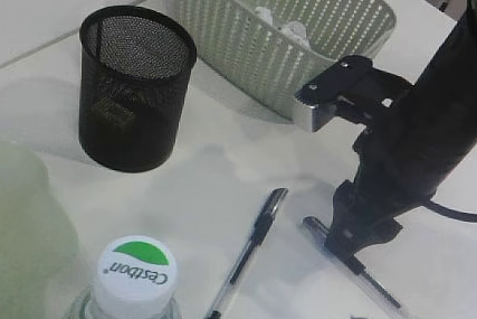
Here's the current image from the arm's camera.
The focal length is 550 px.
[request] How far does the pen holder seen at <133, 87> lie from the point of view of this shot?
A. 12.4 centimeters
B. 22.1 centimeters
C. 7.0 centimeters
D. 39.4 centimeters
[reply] D
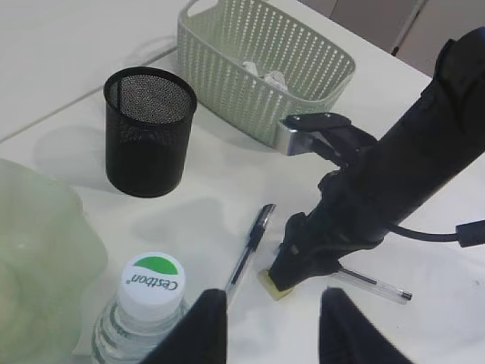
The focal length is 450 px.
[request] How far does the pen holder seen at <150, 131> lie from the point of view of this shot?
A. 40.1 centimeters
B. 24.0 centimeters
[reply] A
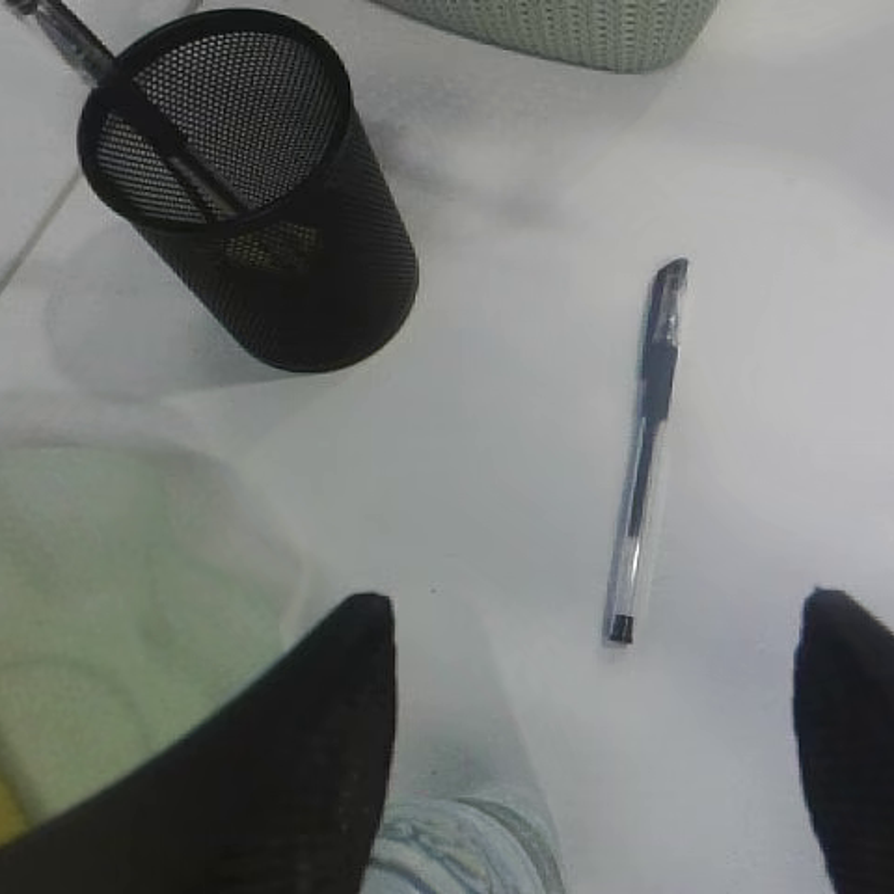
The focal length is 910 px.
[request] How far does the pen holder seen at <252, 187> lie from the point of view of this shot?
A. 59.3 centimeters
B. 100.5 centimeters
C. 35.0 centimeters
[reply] C
